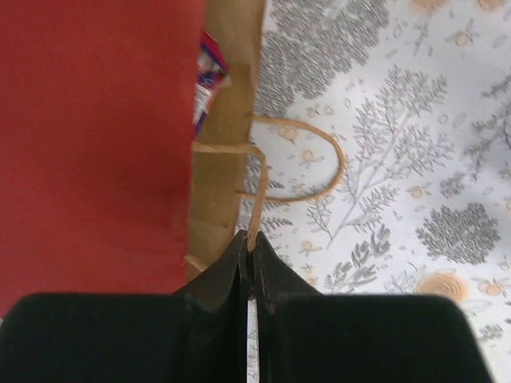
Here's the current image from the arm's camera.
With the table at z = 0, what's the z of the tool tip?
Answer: around 14.0 centimetres
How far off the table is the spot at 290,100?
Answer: around 0.0 centimetres
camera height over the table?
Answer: around 27.0 centimetres
